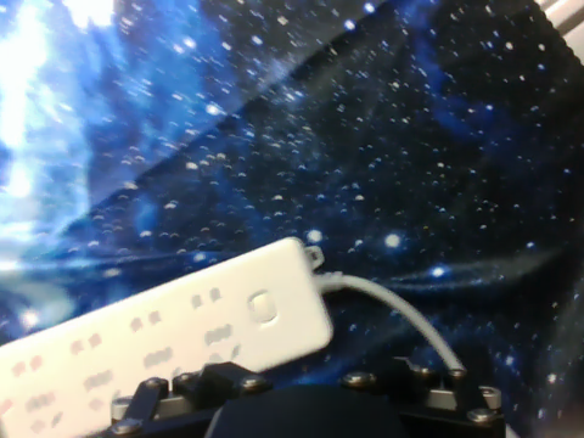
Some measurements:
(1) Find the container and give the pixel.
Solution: I'd need a view that shows the container, and this one doesn't.
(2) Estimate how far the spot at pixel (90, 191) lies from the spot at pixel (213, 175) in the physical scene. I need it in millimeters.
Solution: It's about 88 millimeters.
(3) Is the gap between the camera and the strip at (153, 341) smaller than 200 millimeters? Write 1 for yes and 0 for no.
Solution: 0
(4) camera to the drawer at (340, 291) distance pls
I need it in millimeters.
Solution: I don't see any drawer in this image.
